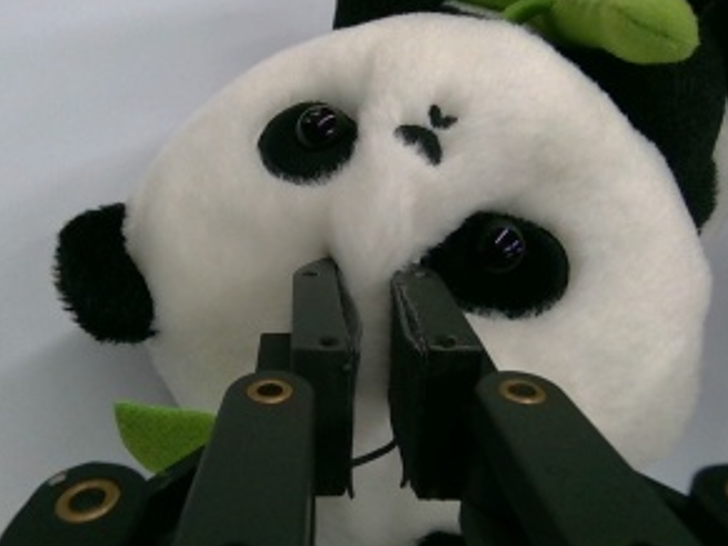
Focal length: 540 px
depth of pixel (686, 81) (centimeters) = 14.0
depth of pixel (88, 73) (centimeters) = 21.1
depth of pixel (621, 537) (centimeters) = 5.1
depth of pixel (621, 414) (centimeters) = 10.6
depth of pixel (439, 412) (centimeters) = 8.0
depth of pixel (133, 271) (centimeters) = 13.0
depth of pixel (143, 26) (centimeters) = 24.3
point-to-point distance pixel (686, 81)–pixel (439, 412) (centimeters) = 11.3
